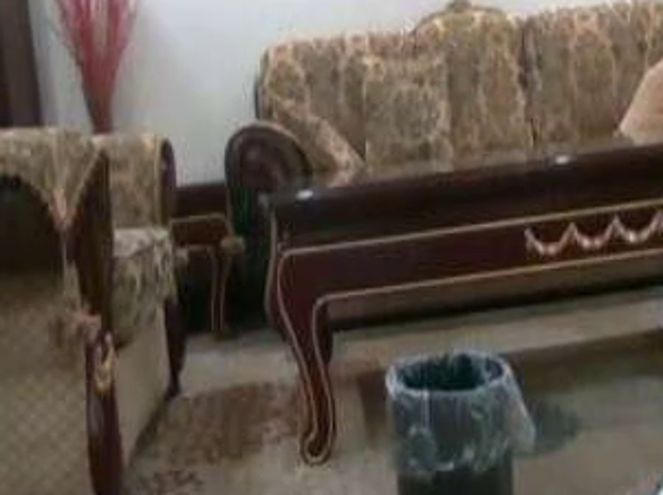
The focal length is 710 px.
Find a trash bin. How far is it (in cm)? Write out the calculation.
Pixel: (459, 416)
Edge pixels: (397, 471), (511, 462)
Apparent size = √((511 − 397)² + (471 − 462)²) = 114 px
Real size ≈ 19.7 cm
Distance from the camera = focal length × real size ÷ apparent size = 710 × 19.7 ÷ 114 = 122.7 cm
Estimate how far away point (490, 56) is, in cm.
336.5
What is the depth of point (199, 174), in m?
3.653
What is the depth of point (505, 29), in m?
3.396
